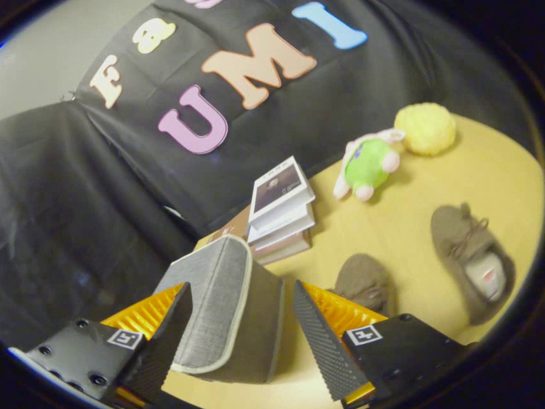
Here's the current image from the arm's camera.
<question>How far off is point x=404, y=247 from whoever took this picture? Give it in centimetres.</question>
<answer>31.6 cm</answer>
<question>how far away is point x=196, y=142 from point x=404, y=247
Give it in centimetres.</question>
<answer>91.8 cm</answer>
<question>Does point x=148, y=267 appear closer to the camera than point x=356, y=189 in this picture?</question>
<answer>nope</answer>
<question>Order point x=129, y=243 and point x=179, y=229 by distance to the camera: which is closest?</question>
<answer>point x=129, y=243</answer>
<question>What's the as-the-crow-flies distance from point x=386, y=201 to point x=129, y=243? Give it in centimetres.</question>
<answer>94.9 cm</answer>
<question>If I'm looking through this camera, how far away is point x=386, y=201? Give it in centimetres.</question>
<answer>43.8 cm</answer>
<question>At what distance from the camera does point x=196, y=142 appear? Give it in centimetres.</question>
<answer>88.3 cm</answer>
